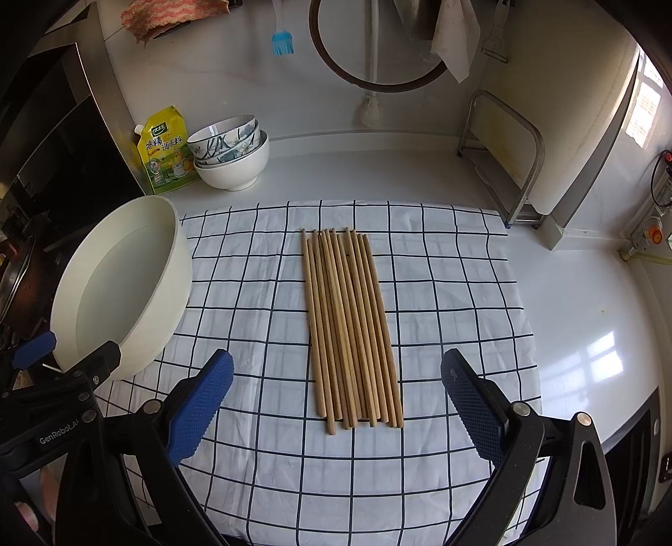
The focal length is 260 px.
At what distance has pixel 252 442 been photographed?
8.42 inches

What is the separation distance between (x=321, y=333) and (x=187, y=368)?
166mm

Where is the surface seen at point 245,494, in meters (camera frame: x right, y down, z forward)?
(-0.091, 0.206, 0.182)

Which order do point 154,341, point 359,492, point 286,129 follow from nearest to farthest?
point 359,492 < point 154,341 < point 286,129

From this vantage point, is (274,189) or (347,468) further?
(274,189)

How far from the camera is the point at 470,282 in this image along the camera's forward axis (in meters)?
0.294

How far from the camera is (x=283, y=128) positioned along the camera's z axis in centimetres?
41.6

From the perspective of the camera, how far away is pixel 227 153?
1.049ft

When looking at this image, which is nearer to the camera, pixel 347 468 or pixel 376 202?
pixel 347 468

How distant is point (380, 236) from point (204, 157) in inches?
11.43

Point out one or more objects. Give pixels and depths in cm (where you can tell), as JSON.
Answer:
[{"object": "tub", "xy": [122, 286], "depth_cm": 29.2}, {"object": "dark grid", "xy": [441, 294], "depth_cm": 28.8}, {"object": "blue brush", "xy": [282, 42]}, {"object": "board", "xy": [504, 160], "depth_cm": 31.5}]

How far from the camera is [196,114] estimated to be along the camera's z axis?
35.4 centimetres

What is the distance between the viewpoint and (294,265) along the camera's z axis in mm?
320

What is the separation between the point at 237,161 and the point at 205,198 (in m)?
0.127

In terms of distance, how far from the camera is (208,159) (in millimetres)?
321

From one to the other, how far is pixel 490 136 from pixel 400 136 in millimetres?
176

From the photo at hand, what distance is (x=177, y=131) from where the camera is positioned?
14.29 inches

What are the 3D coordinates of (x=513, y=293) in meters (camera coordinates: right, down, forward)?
(0.229, 0.009, 0.280)
